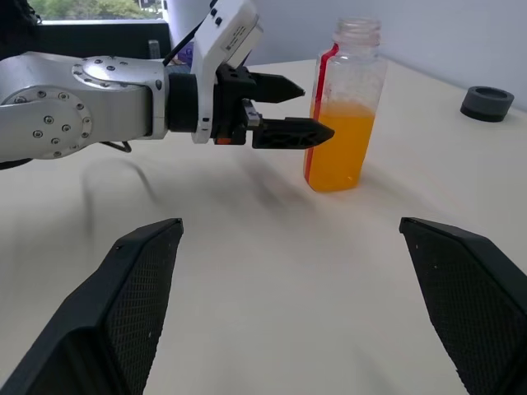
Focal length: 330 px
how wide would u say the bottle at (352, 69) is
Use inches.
2 inches

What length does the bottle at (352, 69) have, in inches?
6 inches

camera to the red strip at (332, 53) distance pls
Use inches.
11 inches

